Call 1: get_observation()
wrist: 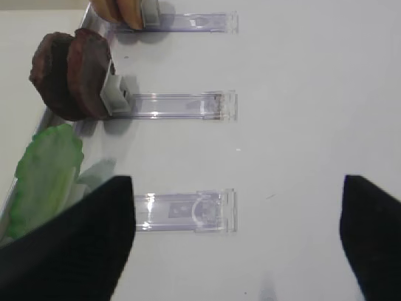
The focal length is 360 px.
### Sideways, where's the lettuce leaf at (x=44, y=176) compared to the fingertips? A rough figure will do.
left: 14 cm

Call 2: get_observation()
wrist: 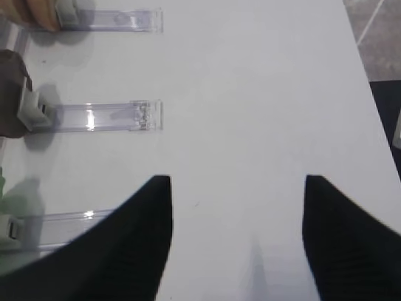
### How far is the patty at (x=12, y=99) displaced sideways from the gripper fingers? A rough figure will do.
left: 22 cm

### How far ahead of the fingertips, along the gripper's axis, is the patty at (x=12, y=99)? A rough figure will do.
approximately 23 cm

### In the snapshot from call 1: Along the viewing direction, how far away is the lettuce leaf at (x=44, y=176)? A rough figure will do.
approximately 27 cm

